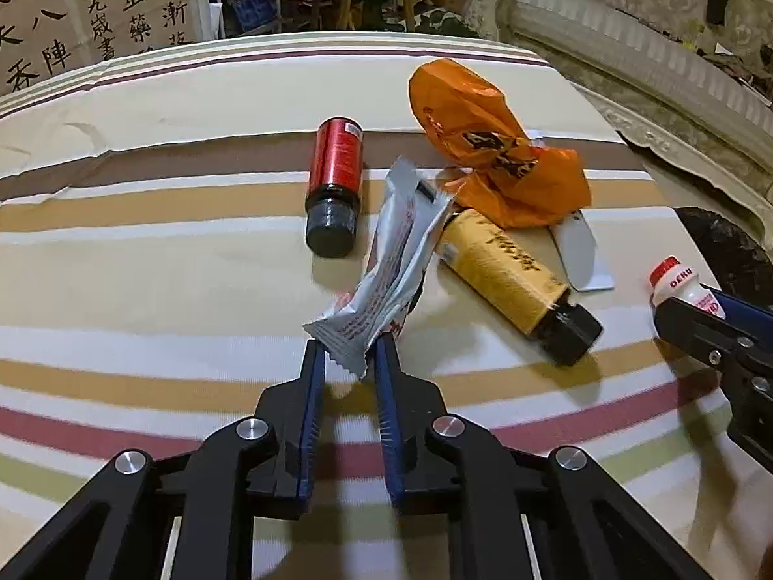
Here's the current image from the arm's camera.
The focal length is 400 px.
Q1. Would a line sliding down from the top of the photo reach the small white bottle at [670, 277] before the red bottle at [334, 187]?
A1. no

Q2. If this photo were flipped left to right, would the red bottle at [334, 187] appear to the left or right of the small white bottle at [670, 277]?
A2. right

Q3. Which way would you flick the small white bottle at [670, 277], left or right from the camera's view, to shrink its gap to the red bottle at [334, 187]?
A3. left

